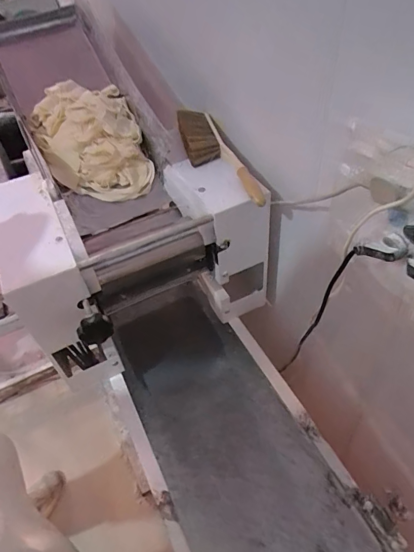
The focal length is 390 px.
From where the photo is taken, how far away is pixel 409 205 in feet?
1.509

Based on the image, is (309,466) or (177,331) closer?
(309,466)

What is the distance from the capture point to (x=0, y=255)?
69.8 centimetres

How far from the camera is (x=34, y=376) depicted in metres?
1.567

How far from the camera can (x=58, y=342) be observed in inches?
27.66

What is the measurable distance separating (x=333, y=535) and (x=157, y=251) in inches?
25.24

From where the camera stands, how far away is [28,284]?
65.3 cm

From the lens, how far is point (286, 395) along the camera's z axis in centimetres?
87.1

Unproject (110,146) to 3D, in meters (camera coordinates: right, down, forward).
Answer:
(-0.217, -0.291, 0.879)

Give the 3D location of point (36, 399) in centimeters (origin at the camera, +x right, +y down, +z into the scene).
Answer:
(-71.3, 51.7, 163.0)

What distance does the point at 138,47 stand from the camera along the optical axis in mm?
1180

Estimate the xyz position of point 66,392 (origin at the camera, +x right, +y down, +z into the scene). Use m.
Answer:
(-0.584, 0.484, 1.618)

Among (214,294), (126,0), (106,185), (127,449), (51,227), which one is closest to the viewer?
(51,227)

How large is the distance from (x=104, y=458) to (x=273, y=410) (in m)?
0.840

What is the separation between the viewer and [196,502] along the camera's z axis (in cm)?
80.0

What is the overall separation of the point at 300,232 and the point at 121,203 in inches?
15.88

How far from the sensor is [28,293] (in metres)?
0.659

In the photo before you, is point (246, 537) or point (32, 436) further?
point (32, 436)

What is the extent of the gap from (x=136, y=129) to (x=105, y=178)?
0.471 feet

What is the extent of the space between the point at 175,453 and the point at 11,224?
0.593 meters

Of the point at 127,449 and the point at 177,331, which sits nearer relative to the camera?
the point at 177,331

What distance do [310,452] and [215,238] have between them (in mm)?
495

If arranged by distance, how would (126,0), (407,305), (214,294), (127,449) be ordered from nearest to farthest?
(407,305) < (214,294) < (126,0) < (127,449)
